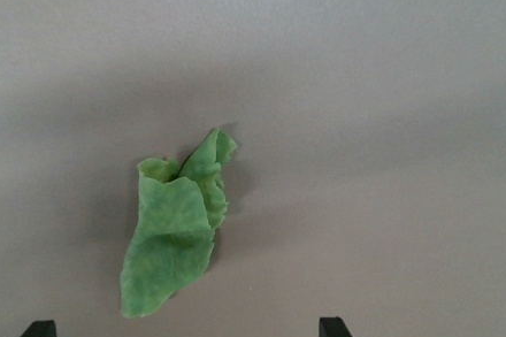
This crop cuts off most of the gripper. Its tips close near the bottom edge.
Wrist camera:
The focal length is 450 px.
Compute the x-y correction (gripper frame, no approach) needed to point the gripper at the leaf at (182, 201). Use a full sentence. The in-plane displacement from the gripper axis to the leaf at (182, 201) amounts to 11 mm to the left and 21 mm up.
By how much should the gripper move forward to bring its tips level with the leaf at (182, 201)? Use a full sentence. Along the tool axis, the leaf at (182, 201) sits beyond the tool tip by 120 mm.
